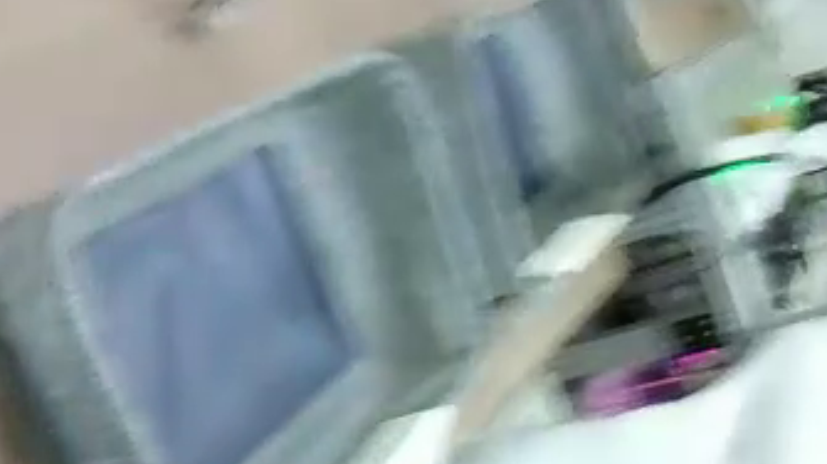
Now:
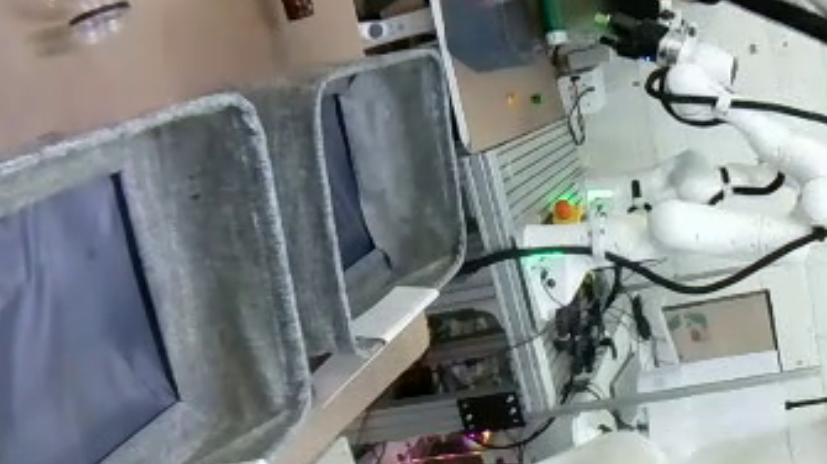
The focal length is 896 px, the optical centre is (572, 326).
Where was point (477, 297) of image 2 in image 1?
[677, 218]
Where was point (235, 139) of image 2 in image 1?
[384, 96]
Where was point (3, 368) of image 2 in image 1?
[167, 349]
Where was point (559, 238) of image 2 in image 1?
[755, 148]
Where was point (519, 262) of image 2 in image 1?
[715, 178]
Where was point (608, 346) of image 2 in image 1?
[823, 252]
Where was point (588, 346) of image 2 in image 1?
[798, 255]
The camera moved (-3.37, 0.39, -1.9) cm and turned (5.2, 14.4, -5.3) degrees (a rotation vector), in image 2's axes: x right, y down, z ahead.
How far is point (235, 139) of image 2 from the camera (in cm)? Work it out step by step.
Match in image 1: (384, 96)
Lens distortion: too large to triangulate
Estimated depth ≈ 52.4 cm
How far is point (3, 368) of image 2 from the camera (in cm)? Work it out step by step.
Match in image 1: (167, 349)
Lens distortion: too large to triangulate
Estimated depth ≈ 41.9 cm
